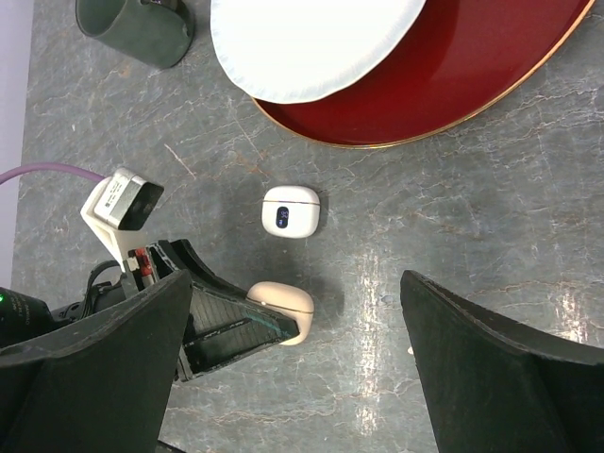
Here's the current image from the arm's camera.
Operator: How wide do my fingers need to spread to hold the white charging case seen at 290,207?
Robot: 5.1 cm
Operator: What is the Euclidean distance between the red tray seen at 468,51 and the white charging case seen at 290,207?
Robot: 17.8 cm
